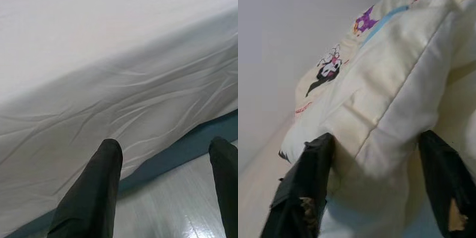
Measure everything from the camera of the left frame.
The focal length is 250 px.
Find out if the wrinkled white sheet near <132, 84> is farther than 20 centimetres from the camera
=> Yes
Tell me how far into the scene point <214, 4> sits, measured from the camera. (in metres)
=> ~0.241 metres
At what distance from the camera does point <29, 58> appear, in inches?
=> ~10.1 inches
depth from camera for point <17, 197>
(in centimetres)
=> ~32.8 centimetres
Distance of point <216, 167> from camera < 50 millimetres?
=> No
